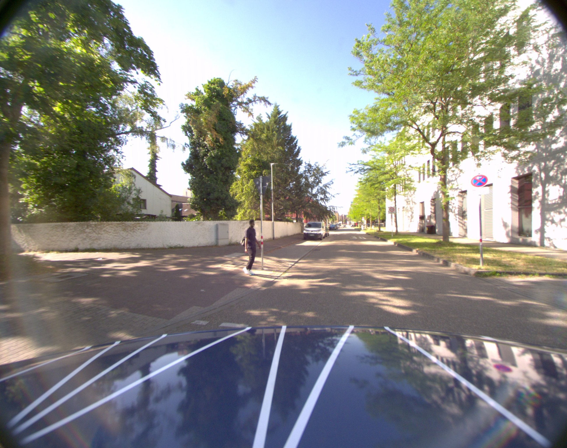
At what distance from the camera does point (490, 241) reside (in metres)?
15.0

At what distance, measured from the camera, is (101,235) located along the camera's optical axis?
34.9ft

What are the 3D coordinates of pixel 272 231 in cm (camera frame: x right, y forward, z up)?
(-116, 1874, -50)

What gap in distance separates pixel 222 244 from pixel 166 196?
808 inches

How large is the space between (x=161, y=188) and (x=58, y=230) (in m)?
23.0

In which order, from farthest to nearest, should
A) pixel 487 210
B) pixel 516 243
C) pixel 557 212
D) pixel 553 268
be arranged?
1. pixel 487 210
2. pixel 516 243
3. pixel 557 212
4. pixel 553 268

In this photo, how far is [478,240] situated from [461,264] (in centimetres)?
1213

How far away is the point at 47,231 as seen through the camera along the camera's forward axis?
35.1 feet

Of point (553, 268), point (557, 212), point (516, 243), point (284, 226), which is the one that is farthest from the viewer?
point (284, 226)

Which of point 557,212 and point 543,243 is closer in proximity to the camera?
point 557,212

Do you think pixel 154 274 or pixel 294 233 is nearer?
pixel 154 274

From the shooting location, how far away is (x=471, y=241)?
1550 cm

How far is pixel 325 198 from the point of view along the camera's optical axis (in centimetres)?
3049

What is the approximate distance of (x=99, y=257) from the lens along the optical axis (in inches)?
372

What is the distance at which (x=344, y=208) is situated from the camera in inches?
1194

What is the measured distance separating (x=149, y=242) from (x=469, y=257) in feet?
52.0

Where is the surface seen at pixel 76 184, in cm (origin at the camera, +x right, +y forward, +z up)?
(-1220, 1165, 242)

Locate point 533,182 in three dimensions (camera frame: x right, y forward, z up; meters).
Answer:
(13.94, 11.17, 2.42)

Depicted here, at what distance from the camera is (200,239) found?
12.4 m

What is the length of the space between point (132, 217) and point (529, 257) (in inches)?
777

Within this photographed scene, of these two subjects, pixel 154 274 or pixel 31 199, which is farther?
pixel 31 199

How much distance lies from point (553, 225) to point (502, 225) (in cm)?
348

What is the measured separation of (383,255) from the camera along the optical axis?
1064 cm
